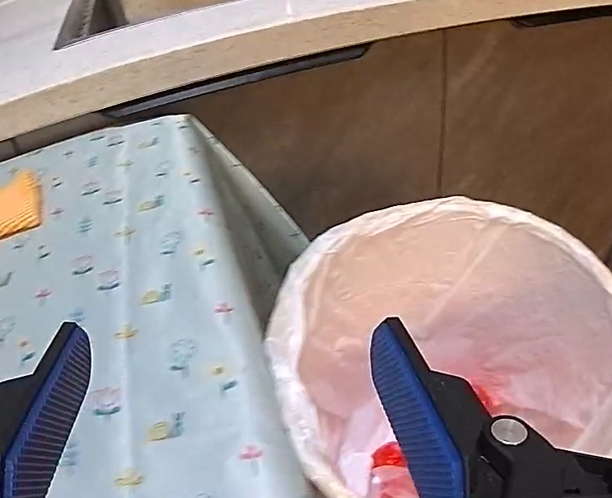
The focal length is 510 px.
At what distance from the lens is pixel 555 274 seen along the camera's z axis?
357 mm

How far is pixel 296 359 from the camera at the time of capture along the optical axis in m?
0.302

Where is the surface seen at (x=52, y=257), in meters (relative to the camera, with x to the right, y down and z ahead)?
(-0.191, 0.009, 0.354)

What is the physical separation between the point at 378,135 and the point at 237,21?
0.740 feet

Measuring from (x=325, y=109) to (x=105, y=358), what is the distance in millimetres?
389

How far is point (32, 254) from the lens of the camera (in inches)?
14.12

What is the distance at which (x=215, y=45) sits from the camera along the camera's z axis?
0.464 m

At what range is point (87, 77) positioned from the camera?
0.443 meters

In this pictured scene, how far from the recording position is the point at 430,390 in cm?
9.3

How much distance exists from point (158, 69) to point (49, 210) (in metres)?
0.175

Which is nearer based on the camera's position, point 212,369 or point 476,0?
point 212,369

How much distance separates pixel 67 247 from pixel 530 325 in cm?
37.8

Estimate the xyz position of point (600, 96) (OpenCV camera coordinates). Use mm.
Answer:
(485, -227, 700)

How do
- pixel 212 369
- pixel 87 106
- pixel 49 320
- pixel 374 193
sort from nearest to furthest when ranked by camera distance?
pixel 212 369 < pixel 49 320 < pixel 87 106 < pixel 374 193

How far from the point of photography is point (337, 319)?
0.403 meters

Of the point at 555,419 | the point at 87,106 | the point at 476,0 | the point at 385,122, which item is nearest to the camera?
the point at 555,419

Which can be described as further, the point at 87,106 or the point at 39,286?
the point at 87,106

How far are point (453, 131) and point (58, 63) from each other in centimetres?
49.7

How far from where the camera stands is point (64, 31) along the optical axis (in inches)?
22.05

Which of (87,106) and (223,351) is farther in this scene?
(87,106)

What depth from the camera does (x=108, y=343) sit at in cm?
29.3

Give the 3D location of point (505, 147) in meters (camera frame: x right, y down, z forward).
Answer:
(0.296, -0.141, 0.700)

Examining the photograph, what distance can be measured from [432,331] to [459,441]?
39.1cm
